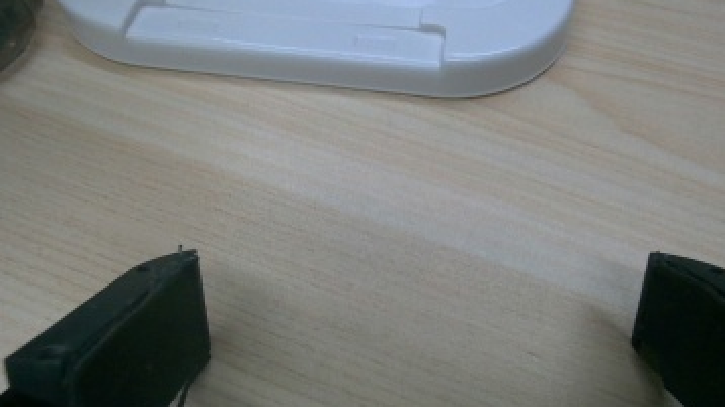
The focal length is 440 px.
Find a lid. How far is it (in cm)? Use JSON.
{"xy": [337, 45], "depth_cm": 12.6}
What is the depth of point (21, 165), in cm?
12.1
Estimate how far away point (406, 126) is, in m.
0.13
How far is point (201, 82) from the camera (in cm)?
13.4
